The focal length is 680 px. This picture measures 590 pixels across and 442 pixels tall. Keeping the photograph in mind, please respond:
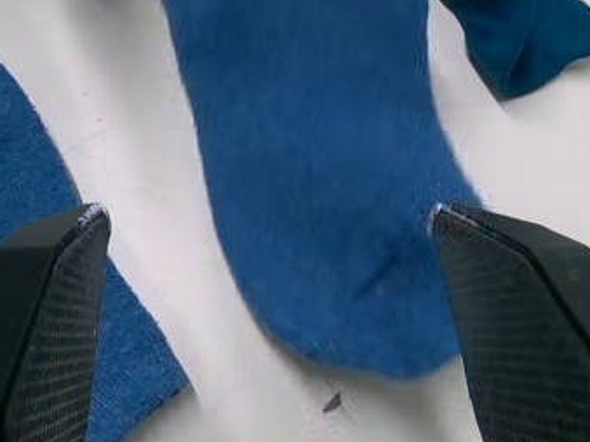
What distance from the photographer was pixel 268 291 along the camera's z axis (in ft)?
0.65

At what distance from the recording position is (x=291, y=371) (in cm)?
19.4

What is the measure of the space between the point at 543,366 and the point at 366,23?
0.17m

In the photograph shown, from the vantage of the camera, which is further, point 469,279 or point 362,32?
point 362,32

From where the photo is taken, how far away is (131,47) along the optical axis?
0.24 meters

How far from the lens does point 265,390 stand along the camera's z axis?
0.626ft

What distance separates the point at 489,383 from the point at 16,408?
5.9 centimetres

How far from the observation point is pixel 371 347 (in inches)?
7.58

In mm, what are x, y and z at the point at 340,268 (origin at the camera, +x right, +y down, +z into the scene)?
(13, 14, 201)

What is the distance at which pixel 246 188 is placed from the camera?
8.37 inches

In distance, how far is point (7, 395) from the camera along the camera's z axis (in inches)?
2.35

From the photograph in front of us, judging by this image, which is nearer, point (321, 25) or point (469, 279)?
point (469, 279)

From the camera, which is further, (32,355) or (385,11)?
(385,11)

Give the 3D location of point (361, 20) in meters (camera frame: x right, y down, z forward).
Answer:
(0.022, -0.066, 0.223)

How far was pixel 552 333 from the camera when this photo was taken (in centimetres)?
7.5

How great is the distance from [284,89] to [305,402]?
9.7 centimetres

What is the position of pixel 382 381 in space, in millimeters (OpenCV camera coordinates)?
(23, 44, 196)

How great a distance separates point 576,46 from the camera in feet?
0.85

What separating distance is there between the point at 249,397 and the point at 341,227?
0.06 m

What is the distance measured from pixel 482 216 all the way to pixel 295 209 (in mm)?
111

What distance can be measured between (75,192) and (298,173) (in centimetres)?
6.9

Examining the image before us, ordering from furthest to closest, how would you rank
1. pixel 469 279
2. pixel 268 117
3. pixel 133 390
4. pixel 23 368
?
pixel 268 117
pixel 133 390
pixel 469 279
pixel 23 368

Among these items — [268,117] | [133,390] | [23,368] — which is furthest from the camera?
[268,117]
